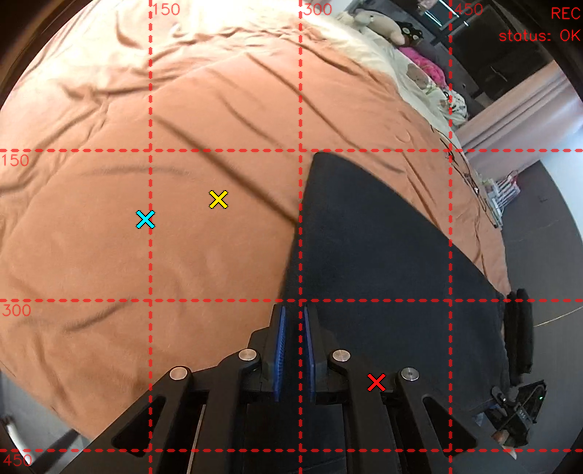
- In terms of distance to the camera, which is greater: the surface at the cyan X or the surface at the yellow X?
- the surface at the yellow X
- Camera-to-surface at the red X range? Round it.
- about 0.06 meters
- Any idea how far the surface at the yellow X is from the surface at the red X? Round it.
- about 0.16 meters
